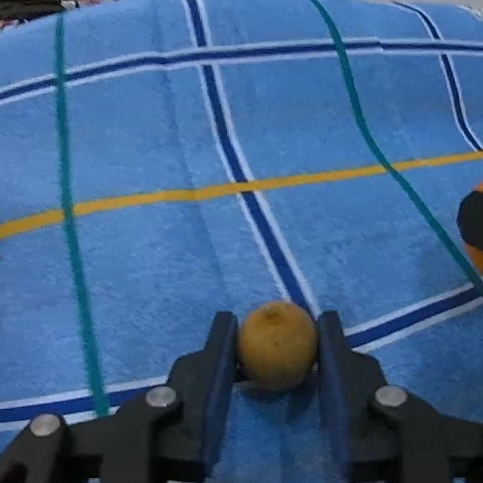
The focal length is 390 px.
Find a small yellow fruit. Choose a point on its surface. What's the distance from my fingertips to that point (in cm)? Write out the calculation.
Where the fingertips would meet: at (275, 327), depth ≈ 13.1 cm
Small yellow fruit: at (276, 345), depth ≈ 10.4 cm
Forward = object depth - fingertip depth = 10.4 - 13.1 = -2.7 cm
Right of the fingertips ≈ 0.0 cm
Down from the fingertips ≈ -0.2 cm
Distance = √(forward² + right² + down²) = √((-2.7)² + 0.0² + (-0.2)²) = 2.7 cm
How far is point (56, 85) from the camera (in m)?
0.164
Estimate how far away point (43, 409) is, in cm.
10.4
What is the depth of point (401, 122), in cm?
21.1
